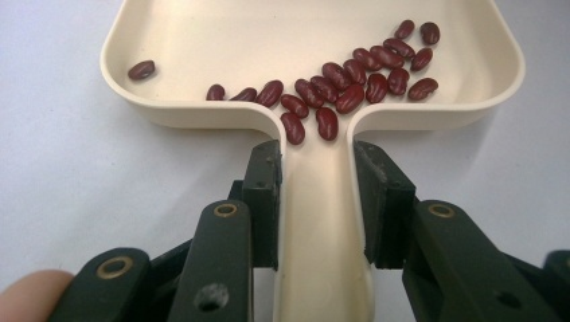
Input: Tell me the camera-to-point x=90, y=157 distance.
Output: 12.7 centimetres
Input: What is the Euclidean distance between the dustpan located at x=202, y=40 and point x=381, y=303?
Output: 14.1 centimetres
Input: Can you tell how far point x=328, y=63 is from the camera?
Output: 12.5 centimetres
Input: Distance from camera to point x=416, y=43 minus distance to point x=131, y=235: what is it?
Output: 2.4 centimetres
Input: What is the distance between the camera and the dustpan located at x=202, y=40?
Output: 14.3 centimetres
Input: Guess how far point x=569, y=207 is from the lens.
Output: 12.8 centimetres
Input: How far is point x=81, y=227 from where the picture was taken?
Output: 11.6 centimetres
